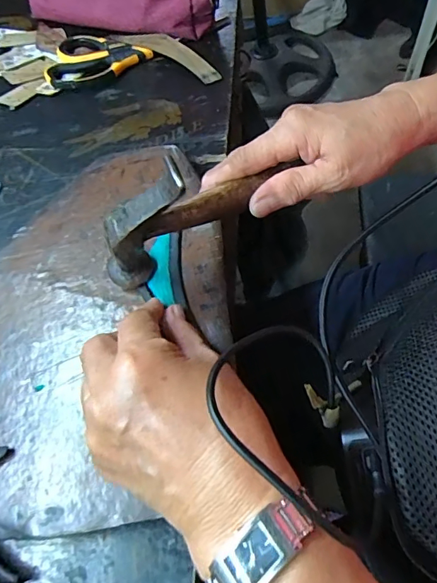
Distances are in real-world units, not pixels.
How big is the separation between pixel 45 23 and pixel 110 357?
47.9 centimetres

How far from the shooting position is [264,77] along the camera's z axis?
144.5cm

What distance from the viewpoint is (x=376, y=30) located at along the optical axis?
1521 millimetres

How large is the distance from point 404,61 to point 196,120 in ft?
4.406

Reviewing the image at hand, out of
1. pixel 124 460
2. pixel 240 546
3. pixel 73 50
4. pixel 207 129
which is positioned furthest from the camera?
pixel 73 50

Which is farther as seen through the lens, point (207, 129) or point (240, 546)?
point (207, 129)

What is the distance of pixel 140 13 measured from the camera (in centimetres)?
47.8

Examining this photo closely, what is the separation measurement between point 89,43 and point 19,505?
0.444 metres

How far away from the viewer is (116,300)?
330mm

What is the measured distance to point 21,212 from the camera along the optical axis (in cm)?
41.2

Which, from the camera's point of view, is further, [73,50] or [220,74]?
[73,50]

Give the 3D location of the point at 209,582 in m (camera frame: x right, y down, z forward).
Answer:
(0.001, 0.116, 0.208)

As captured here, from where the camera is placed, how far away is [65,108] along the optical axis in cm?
46.7

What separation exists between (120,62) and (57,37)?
0.114m

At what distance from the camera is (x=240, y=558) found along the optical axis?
0.199 m

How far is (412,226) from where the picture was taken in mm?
582

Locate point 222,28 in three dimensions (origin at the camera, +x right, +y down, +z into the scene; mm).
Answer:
(8, -304, 487)

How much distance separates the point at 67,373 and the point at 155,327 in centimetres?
8.7

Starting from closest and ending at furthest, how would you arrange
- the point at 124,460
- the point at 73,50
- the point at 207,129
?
the point at 124,460
the point at 207,129
the point at 73,50

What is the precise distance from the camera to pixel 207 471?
216mm

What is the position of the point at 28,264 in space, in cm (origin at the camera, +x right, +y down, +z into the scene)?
(-13.2, -2.5, 36.0)

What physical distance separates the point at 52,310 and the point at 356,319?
23.5 cm
